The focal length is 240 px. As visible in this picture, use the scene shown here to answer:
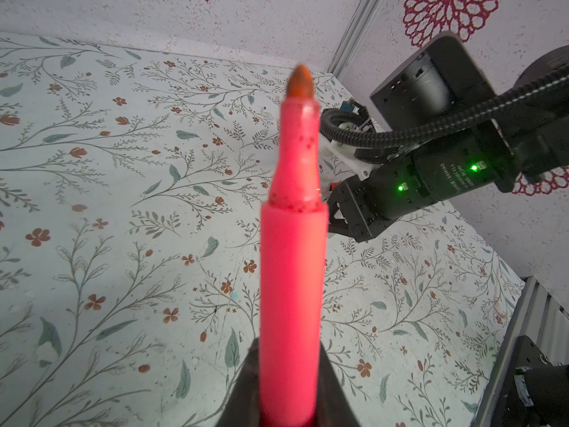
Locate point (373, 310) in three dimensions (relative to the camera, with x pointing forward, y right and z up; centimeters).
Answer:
(32.4, 12.0, -12.2)

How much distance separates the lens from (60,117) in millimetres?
301

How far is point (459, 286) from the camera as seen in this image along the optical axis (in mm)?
422

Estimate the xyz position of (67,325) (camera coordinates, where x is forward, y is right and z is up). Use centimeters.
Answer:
(20.0, -17.5, -8.5)

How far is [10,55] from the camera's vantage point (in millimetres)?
323

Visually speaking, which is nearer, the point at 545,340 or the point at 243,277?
the point at 243,277

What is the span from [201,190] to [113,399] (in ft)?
0.69

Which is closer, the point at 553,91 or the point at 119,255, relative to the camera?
the point at 553,91

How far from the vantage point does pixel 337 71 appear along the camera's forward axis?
2.525 feet

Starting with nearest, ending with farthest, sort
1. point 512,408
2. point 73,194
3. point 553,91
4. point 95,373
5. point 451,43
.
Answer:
1. point 553,91
2. point 451,43
3. point 95,373
4. point 73,194
5. point 512,408

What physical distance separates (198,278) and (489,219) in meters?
0.66

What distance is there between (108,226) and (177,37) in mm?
430

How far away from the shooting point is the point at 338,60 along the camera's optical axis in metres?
0.75

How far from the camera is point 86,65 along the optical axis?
1.203ft

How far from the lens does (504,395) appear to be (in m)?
0.32

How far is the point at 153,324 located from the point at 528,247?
0.73m

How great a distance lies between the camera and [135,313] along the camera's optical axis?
0.22m

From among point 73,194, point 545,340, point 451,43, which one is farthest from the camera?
point 545,340

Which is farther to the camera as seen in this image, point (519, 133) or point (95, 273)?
point (95, 273)

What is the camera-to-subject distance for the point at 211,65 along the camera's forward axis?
1.651 feet

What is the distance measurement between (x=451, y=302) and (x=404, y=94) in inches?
13.86

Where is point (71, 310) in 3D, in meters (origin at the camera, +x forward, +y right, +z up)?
(0.206, -0.177, -0.075)

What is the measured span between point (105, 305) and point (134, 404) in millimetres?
79
